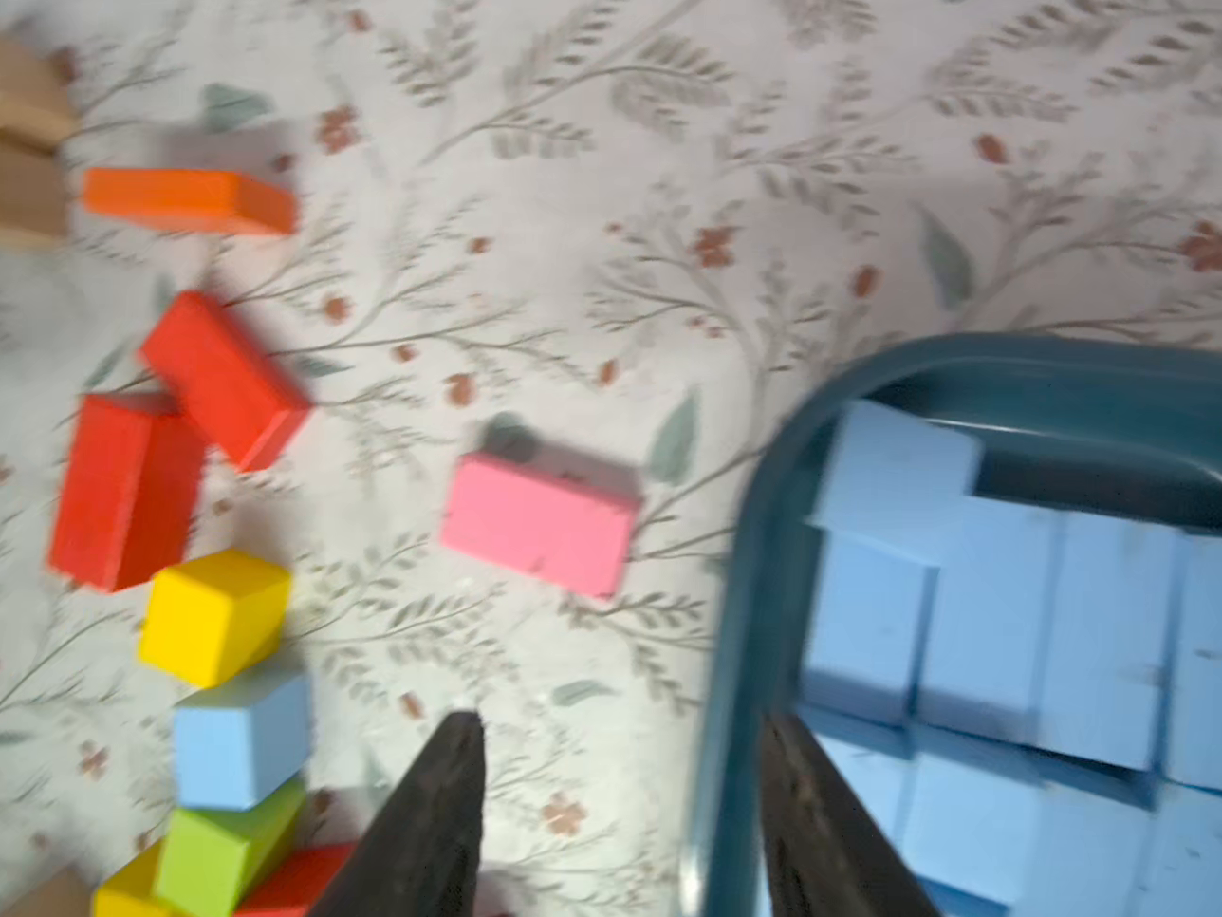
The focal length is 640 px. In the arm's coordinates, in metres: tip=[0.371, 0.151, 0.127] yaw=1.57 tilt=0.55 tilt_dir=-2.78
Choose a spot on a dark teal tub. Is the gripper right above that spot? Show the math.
Dark teal tub: pixel (734, 623)
Where the gripper would land: (698, 578)
Offset right in the picture ≈ 0.014 m
Offset up in the picture ≈ 0.007 m (measured parallel to the ground, though from here the point appears below the landing spot)
Picture right, in the arm's axes = (cos(yaw), sin(yaw)) = (cos(1.57), sin(1.57)) = (0.001, 1.000)
Picture up, in the arm's axes = (-sin(yaw), cos(yaw)) = (-1.000, 0.001)
Move = offset right × picture right + offset up × picture up = 0.014 × (0.001, 1.000) + 0.007 × (-1.000, 0.001) = (-0.007, 0.014) m
New position = tip + move = (0.371, 0.151) + (-0.007, 0.014) = (0.364, 0.165) m
Length of the move = √((-0.007)² + 0.014²) = 0.016 m
Lined up (within 0.02 m)? 0.016 < 0.02, so yes
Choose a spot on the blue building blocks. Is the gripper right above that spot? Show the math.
Blue building blocks: pixel (1079, 623)
Where the gripper would land: (698, 578)
Offset right in the picture ≈ 0.101 m
Offset up in the picture ≈ -0.001 m
Picture right, in the arm's axes = (cos(yaw), sin(yaw)) = (cos(1.57), sin(1.57)) = (0.001, 1.000)
Picture up, in the arm's axes = (-sin(yaw), cos(yaw)) = (-1.000, 0.001)
Move = offset right × picture right + offset up × picture up = 0.101 × (0.001, 1.000) + (-0.001) × (-1.000, 0.001) = (0.001, 0.101) m
New position = tip + move = (0.371, 0.151) + (0.001, 0.101) = (0.372, 0.252) m
Length of the move = √(0.001² + 0.101²) = 0.101 m
Lined up (within 0.02 m)? 0.101 ≥ 0.02, so no
